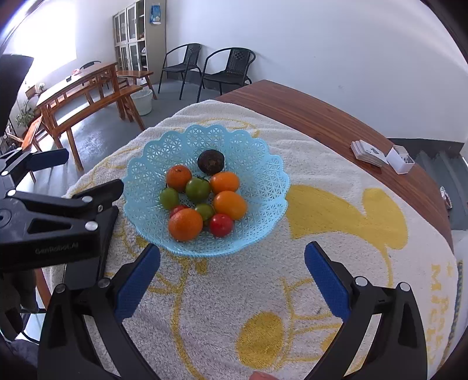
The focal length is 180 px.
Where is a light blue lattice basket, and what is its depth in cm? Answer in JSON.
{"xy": [263, 188], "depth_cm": 25.2}
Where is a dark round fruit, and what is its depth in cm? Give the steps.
Position in the image: (210, 161)
Opposite edges: (197, 162), (224, 162)
Apparent size = 224 - 197 = 27 px
Real size ≈ 4.2 cm
Distance = focal length * real size / apparent size = 180 * 4.2 / 27 = 28.0 cm
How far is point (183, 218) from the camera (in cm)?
18.3
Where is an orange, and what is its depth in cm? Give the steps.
Position in the image: (230, 203)
Opposite edges: (214, 198), (246, 210)
Apparent size = sqrt((246 - 214)^2 + (210 - 198)^2) = 34 px
Real size ≈ 4.3 cm
Distance = focal length * real size / apparent size = 180 * 4.3 / 34 = 22.8 cm
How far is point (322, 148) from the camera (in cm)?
36.8
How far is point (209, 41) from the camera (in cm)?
176.2
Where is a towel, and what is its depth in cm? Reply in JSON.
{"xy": [230, 317], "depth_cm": 16.4}
